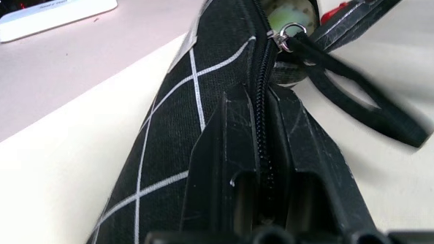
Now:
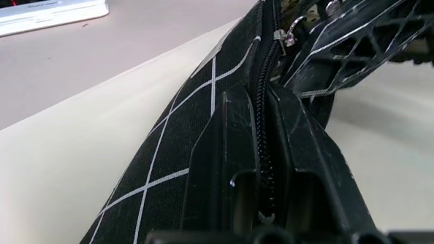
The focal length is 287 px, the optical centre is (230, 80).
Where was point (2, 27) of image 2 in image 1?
[18, 30]
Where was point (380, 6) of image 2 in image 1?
moved
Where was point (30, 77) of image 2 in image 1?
[51, 73]
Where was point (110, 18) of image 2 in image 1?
[119, 11]
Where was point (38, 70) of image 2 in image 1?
[58, 66]
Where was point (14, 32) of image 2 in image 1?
[30, 33]
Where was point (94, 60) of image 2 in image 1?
[110, 51]
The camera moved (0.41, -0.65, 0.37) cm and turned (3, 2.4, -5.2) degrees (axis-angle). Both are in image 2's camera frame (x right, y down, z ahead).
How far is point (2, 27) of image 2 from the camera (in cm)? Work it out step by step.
Match in image 1: (18, 30)
Lens distortion: too large to triangulate
Estimated depth ≈ 47.2 cm
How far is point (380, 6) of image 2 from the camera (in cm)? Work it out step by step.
Match in image 1: it moved, so can't triangulate
Estimated depth ≈ 11.7 cm
